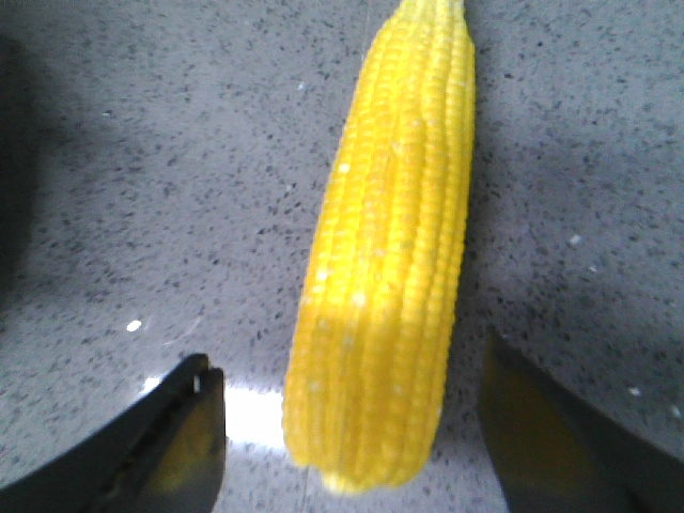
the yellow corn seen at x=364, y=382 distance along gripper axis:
4 cm
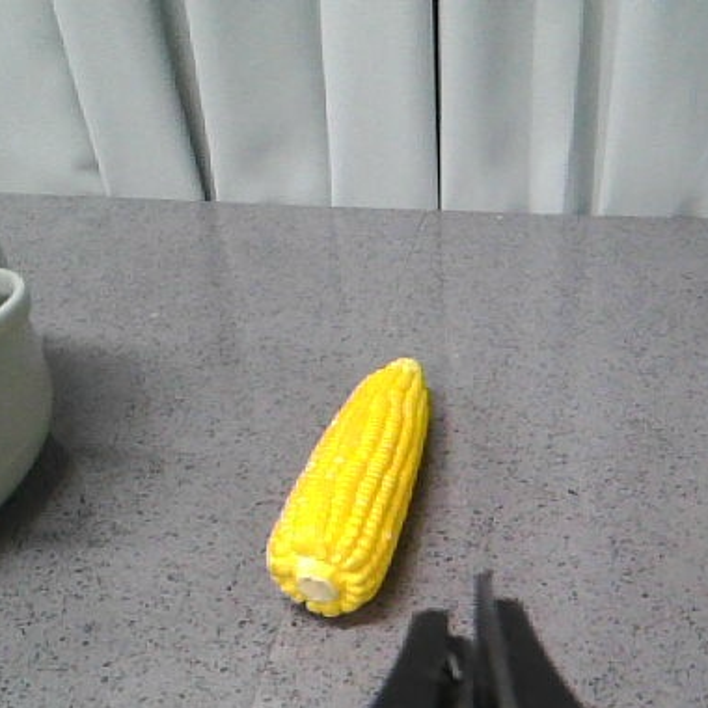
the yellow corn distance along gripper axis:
23 cm
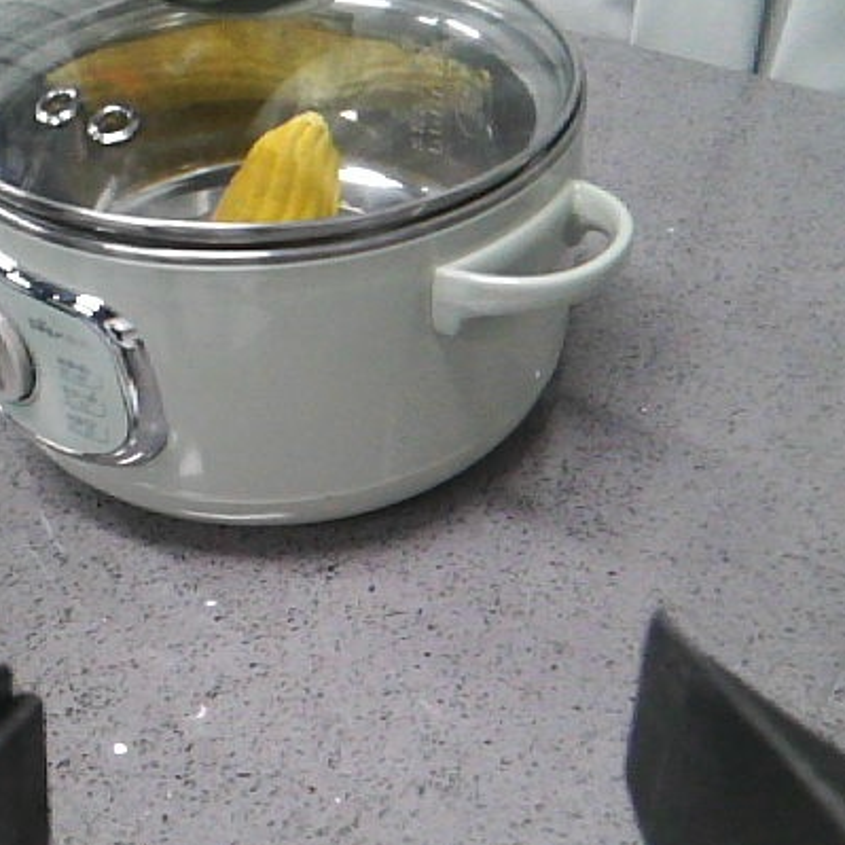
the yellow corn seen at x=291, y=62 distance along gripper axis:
41 cm
